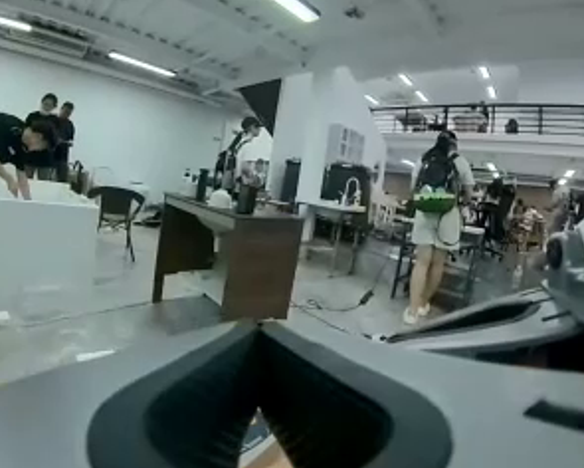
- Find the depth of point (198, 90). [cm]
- Approx. 470.5 centimeters
